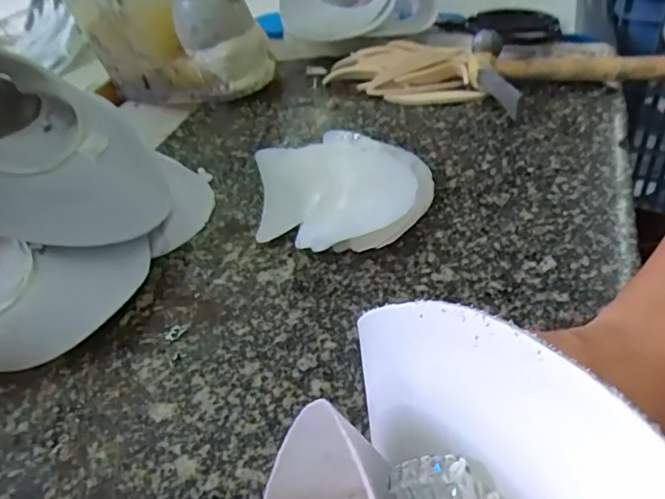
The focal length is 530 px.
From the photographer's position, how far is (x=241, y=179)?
42.0cm

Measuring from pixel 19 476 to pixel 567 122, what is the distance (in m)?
0.430

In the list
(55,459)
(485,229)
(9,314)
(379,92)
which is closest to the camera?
(55,459)

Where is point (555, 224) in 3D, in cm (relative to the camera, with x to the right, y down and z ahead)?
(14.5, -1.6, 33.5)

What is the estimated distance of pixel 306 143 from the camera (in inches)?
17.34

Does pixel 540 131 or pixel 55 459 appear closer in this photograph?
pixel 55 459

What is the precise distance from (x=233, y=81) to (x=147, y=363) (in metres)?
0.296

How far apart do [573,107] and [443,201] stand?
16.6cm

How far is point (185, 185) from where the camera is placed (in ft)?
1.331

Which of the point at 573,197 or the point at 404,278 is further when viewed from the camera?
the point at 573,197

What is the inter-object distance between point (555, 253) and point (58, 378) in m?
0.297

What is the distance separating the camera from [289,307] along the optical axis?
31.6 centimetres

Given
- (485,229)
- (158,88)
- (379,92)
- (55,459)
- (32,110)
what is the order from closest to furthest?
(55,459) < (485,229) < (32,110) < (379,92) < (158,88)

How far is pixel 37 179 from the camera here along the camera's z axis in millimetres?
310

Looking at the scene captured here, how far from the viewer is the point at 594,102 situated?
437 millimetres

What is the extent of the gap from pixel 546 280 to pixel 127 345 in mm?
247

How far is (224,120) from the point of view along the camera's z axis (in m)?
0.492

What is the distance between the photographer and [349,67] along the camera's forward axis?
510 mm

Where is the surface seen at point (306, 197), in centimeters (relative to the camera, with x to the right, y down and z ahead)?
(-1.8, -3.7, 38.0)

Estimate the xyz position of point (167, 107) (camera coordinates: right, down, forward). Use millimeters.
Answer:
(-172, -149, 565)

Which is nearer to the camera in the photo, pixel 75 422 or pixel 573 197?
pixel 75 422

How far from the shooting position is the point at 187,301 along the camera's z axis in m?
0.331

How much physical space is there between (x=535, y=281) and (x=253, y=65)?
0.337 metres
